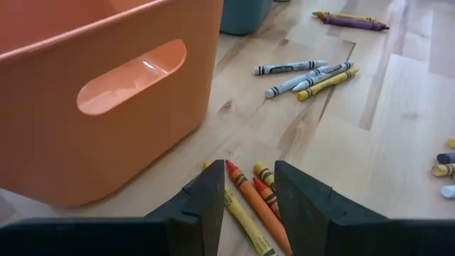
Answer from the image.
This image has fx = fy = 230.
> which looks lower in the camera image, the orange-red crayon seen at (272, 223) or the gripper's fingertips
The orange-red crayon seen at (272, 223) is lower in the camera image.
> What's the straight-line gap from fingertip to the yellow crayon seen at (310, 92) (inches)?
I'd put it at 6.0 in.
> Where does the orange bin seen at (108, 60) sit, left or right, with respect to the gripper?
The orange bin seen at (108, 60)? left.
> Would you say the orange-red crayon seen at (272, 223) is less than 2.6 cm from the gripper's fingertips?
No.
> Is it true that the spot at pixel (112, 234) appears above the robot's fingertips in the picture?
No.
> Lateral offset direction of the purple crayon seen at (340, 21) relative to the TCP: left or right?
Going by the photo, right.
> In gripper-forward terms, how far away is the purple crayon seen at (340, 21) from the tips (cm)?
Close to 27.4 cm.
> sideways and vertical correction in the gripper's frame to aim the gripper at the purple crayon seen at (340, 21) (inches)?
It's 6.0 in right and 3.6 in up in the gripper's frame.
